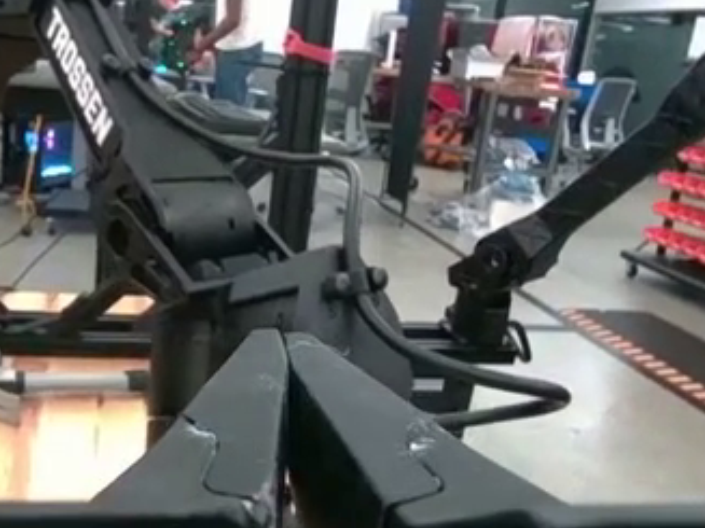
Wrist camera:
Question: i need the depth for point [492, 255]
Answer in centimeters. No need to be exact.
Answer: 80 cm.

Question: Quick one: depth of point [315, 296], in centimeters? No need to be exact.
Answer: 29 cm.

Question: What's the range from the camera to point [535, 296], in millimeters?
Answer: 3875 mm.

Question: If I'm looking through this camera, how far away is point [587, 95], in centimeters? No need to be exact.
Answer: 550 cm.

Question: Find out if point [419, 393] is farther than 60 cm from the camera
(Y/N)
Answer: Y.

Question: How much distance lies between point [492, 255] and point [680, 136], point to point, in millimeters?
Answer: 213 mm.

